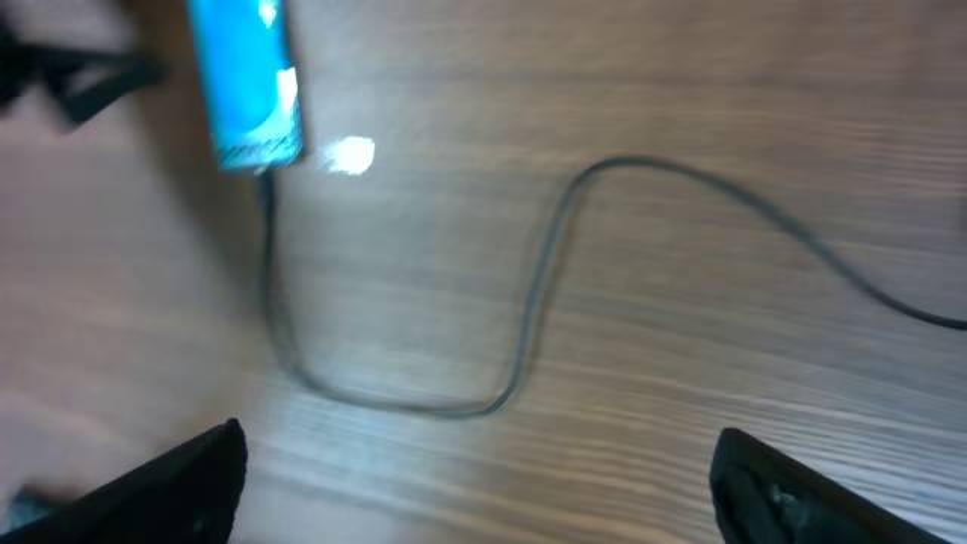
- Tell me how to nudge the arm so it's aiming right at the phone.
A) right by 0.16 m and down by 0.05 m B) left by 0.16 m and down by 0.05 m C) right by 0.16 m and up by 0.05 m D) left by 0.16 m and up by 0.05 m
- D
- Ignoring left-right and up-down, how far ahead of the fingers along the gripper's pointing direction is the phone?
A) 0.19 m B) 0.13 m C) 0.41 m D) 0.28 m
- D
